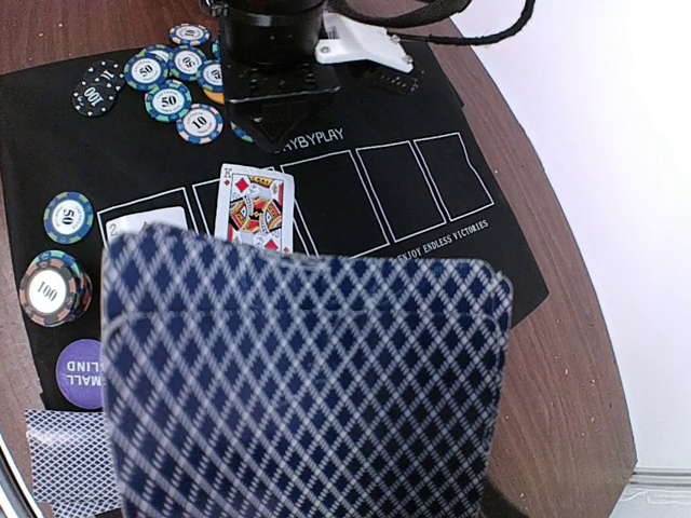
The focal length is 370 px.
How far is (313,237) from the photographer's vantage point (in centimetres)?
29.4

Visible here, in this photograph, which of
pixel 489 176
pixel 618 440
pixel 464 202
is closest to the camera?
pixel 464 202

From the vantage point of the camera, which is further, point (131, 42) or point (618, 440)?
point (618, 440)

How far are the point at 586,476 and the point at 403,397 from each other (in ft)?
1.85

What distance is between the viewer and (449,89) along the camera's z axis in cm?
42.1

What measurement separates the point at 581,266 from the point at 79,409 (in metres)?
0.62

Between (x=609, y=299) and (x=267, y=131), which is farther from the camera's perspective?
(x=609, y=299)

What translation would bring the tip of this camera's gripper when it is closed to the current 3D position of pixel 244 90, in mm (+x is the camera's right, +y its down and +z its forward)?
(-60, -146, 91)

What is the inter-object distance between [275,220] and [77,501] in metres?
0.25

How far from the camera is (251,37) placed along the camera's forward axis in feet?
0.54

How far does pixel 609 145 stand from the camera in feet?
1.37

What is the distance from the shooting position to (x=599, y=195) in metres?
0.46

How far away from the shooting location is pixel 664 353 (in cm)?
42.0

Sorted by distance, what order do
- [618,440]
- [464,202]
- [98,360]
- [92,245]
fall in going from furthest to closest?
[618,440] → [464,202] → [92,245] → [98,360]

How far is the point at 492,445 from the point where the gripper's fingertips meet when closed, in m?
0.31

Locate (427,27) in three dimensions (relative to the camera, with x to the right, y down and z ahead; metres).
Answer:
(0.116, -0.349, 0.478)

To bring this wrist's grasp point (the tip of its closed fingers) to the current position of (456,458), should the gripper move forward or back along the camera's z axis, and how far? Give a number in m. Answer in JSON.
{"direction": "back", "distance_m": 0.040}

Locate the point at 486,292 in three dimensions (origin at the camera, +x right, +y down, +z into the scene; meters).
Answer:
(0.021, 0.006, 0.054)

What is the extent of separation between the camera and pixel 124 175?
0.23 metres

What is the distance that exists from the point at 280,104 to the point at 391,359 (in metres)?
0.18

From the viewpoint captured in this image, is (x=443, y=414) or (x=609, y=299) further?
(x=609, y=299)

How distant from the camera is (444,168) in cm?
38.3

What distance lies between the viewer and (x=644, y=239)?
1.366 feet

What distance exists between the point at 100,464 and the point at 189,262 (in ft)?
0.71

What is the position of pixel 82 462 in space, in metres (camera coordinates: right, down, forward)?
(-0.158, 0.122, 0.151)

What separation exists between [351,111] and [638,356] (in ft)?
1.90

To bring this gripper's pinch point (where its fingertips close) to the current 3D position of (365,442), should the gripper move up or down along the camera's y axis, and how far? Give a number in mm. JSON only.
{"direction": "up", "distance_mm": 28}
